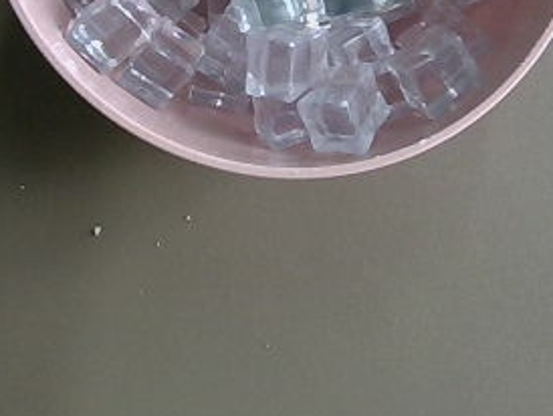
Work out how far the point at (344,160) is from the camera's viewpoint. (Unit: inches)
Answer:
11.7in
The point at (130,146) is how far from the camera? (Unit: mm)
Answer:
386mm
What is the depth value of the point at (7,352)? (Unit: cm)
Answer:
38.6cm
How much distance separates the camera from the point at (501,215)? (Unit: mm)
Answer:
399mm
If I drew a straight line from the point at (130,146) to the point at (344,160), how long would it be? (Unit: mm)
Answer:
121mm
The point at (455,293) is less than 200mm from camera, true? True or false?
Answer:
False
